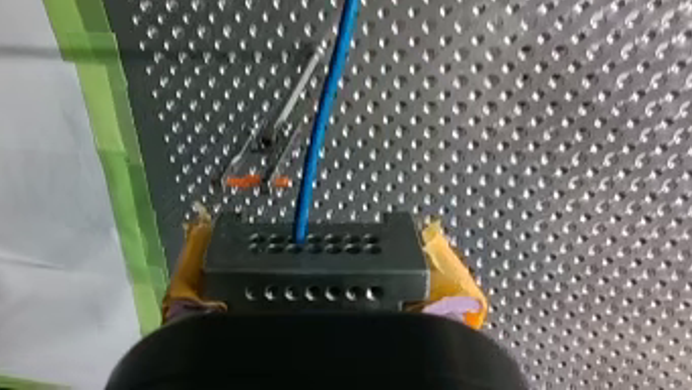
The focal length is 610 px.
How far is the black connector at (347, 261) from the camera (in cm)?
11.1
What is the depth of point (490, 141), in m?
0.435
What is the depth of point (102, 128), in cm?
51.2
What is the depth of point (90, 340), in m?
0.685
